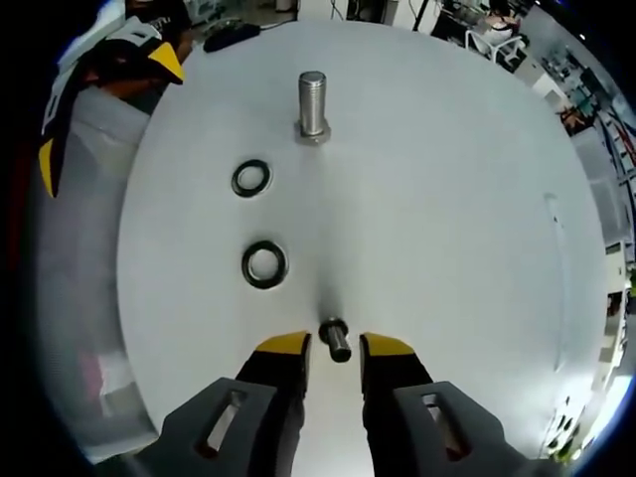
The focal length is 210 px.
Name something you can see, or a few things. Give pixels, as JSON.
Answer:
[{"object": "small bolt", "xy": [335, 339]}]

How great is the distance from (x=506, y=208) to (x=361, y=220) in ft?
0.573

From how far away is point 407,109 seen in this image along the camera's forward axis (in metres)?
0.186

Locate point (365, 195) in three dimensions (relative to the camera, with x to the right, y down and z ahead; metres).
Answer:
(0.030, -0.037, 0.161)

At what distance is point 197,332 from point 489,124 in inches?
16.36

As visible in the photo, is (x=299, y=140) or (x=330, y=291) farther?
(x=299, y=140)

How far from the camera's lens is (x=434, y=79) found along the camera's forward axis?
20.7cm

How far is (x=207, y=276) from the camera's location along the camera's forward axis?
0.143 metres

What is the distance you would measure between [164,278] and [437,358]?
23.8 centimetres

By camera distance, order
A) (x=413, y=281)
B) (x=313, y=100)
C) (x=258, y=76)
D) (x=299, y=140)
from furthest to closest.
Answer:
(x=258, y=76) → (x=299, y=140) → (x=413, y=281) → (x=313, y=100)

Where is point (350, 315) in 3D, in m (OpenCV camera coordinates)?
(0.017, 0.051, 0.141)

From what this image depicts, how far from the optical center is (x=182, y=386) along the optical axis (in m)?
0.120

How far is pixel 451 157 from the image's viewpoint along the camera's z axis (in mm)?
175

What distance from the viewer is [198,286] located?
14.1 centimetres

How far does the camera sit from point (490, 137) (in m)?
0.190

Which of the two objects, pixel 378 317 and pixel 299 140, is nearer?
pixel 378 317

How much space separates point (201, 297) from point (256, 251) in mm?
59

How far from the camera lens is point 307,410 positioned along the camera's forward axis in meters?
0.124
